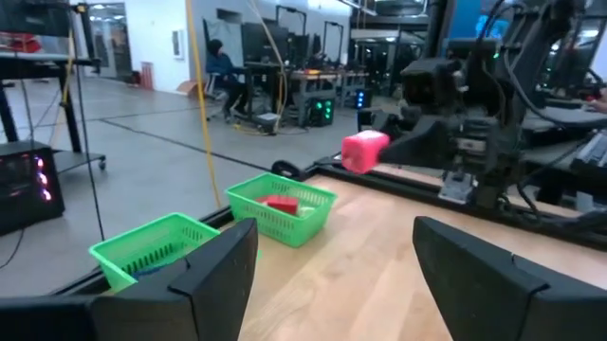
Q: Given the point at [95, 169] and the point at [255, 87], return the one farther from the camera.
A: The point at [255, 87] is farther.
Q: Compare the point at [104, 165] with the point at [156, 109]: which one is closer to the camera?
A: Closer: the point at [104, 165]
Q: Can you tell how far the point at [131, 42] is from the camera? In metres, please. A rough figure will do.
A: 6.0 m, roughly.
Q: Which has the larger distance to the camera, the point at [126, 190] or the point at [45, 248]?
A: My answer is the point at [126, 190].
